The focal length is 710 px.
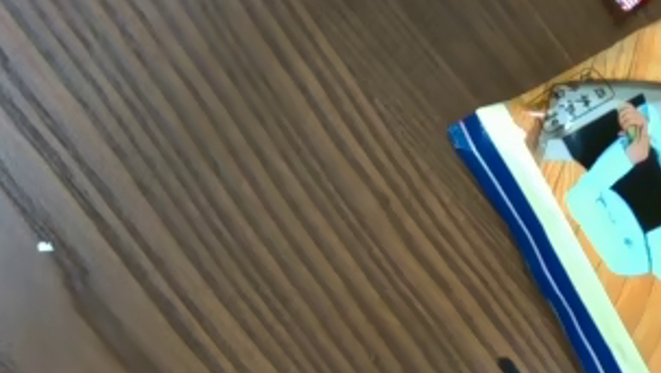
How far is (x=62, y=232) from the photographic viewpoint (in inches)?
9.74

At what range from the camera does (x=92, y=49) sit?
242 millimetres

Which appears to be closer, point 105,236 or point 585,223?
point 585,223

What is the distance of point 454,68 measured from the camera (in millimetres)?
246

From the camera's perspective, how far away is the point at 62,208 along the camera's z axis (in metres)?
0.247

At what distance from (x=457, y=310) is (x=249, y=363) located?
77mm

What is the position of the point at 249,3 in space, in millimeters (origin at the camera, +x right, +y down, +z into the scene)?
(-25, -58, 242)

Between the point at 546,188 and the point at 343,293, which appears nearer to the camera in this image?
the point at 546,188

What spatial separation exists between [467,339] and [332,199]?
0.236 ft

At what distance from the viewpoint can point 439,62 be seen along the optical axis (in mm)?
246

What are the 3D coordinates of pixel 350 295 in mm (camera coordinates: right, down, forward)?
(8, 39, 252)

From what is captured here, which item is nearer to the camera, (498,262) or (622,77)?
(622,77)

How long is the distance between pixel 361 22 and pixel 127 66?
7.6 cm

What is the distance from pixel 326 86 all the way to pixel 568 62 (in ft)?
0.280

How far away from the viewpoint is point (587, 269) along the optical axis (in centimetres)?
22.8

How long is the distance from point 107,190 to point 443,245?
11.4cm

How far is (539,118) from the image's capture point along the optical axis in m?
0.228

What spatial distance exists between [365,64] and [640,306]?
12.4 cm

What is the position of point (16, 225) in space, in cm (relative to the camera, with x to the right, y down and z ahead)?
(-10.0, 1.4, 24.7)

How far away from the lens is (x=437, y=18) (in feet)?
0.801

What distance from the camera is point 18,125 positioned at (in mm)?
244
